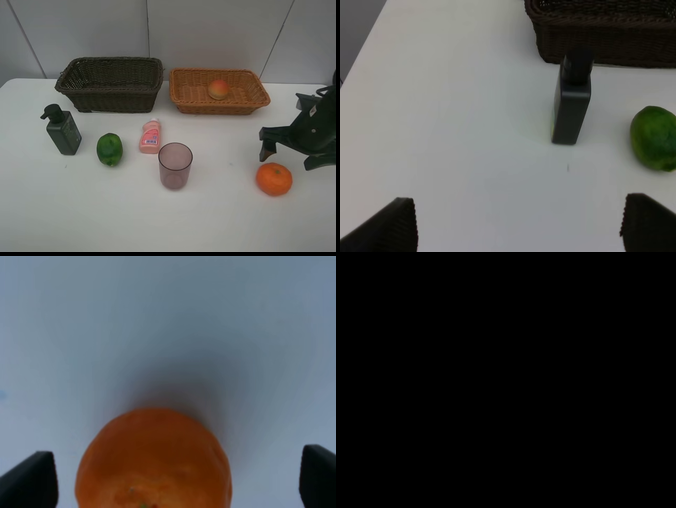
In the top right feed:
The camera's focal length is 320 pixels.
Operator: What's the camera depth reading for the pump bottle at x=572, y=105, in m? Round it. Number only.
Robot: 0.36
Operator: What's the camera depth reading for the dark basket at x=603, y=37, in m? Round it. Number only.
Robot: 0.46
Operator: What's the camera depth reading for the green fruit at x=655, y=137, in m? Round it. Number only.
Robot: 0.38
